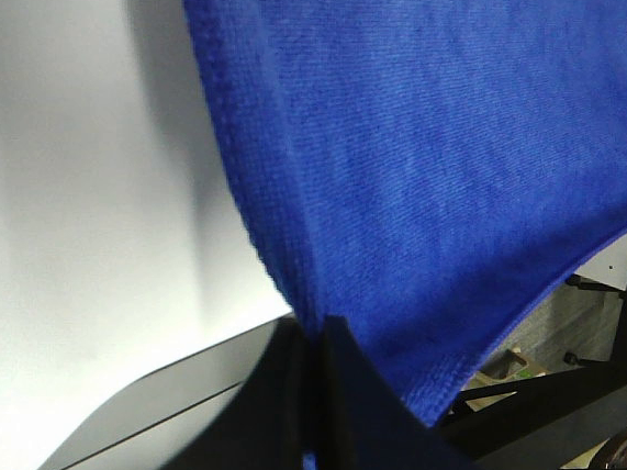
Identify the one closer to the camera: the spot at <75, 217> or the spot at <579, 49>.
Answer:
spot at <75, 217>
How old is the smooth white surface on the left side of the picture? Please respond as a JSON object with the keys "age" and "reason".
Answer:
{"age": null, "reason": "The age of the white surface cannot be determined from the photo."}
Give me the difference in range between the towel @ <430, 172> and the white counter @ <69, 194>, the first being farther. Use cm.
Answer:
7.1
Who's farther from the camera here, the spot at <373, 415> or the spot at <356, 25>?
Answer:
spot at <356, 25>
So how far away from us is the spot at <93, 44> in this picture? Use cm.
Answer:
13.3
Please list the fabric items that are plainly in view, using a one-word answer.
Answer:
Cloth
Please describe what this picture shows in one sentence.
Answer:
A blue cloth hangs in front of a smooth white surface, with a blurred dark shape at the bottom edge and a cluttered area visible at the lower right.
